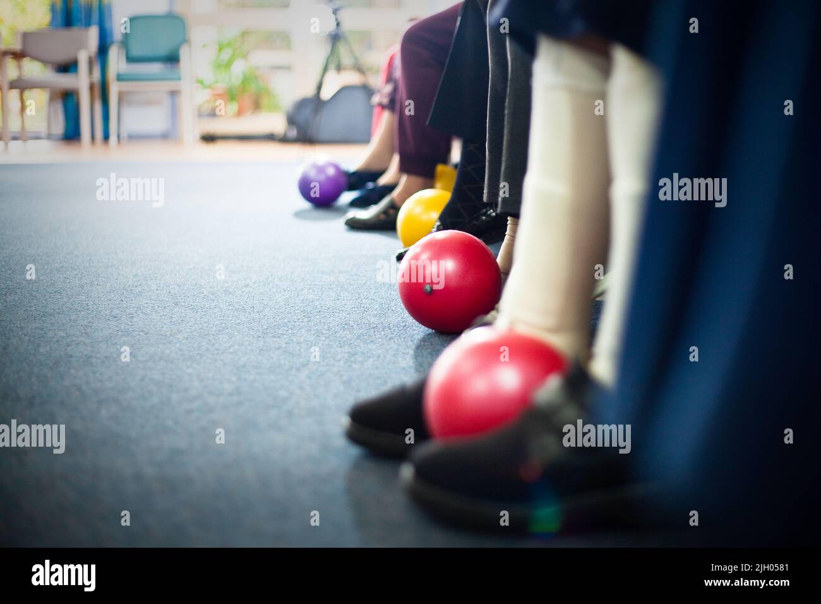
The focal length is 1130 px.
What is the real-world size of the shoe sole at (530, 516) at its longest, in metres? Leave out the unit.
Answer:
0.25
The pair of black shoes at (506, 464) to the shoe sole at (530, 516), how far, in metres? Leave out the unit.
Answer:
0.06
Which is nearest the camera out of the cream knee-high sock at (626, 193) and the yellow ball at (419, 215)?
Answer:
cream knee-high sock
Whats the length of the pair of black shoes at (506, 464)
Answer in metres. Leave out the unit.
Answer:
0.33
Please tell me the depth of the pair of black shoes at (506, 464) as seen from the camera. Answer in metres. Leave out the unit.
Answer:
1.22
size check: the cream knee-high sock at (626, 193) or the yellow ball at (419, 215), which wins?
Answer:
cream knee-high sock
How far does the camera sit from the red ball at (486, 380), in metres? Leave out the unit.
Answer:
1.28
